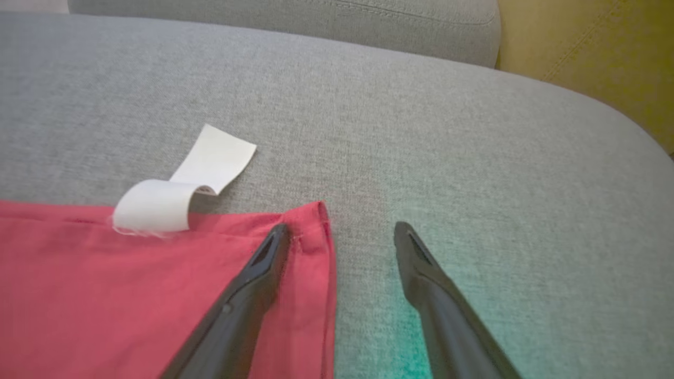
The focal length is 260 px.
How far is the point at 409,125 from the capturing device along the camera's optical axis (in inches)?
5.84

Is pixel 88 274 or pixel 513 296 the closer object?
pixel 88 274

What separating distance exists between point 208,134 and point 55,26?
16.4 centimetres

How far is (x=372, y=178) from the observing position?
0.126 meters

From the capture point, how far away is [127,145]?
0.378 ft

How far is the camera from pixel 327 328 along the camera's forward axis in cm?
9.0

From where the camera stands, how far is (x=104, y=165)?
109mm

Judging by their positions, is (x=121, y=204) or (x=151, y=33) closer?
(x=121, y=204)

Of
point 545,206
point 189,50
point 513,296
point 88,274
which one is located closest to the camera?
point 88,274

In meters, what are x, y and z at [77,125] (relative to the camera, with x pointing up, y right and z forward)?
(0.041, -0.123, 0.118)

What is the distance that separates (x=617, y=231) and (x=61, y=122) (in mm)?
292

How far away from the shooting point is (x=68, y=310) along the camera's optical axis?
0.080 meters

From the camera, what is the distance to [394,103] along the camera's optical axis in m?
0.157

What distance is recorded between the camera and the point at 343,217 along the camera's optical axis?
0.114 metres

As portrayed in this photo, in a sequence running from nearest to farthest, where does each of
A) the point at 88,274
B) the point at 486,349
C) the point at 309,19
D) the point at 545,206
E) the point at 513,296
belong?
1. the point at 486,349
2. the point at 88,274
3. the point at 513,296
4. the point at 545,206
5. the point at 309,19

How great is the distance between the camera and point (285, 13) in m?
0.276

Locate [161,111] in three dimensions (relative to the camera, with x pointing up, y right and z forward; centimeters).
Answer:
(5.0, -8.8, 12.8)

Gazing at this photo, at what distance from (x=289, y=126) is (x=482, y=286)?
4.65 inches

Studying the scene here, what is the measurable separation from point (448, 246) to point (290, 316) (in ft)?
0.240

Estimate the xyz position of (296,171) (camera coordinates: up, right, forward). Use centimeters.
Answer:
(1.8, -1.9, 12.1)

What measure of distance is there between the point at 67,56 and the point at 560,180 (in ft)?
0.978

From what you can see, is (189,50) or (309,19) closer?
(189,50)

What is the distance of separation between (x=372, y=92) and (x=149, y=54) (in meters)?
0.136
